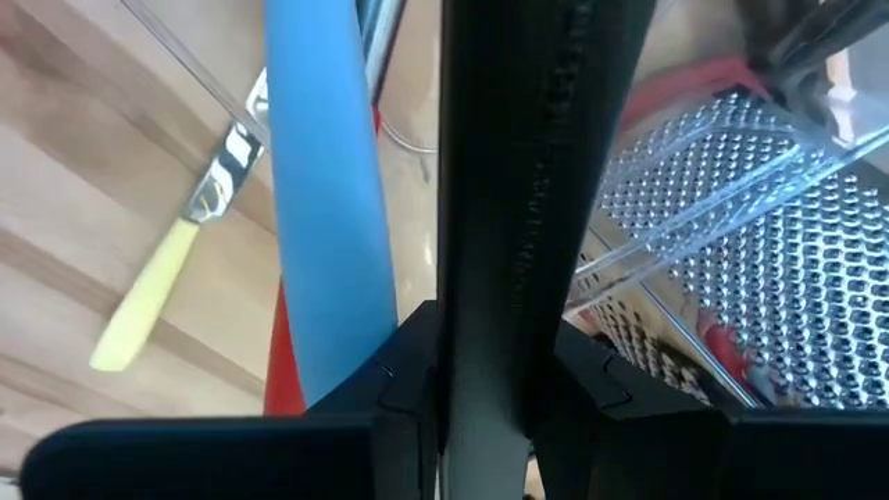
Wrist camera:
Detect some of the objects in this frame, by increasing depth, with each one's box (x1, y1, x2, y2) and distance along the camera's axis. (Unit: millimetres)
- metal grater: [582, 92, 889, 408]; 117 mm
- knife with yellow handle: [90, 69, 268, 372]; 234 mm

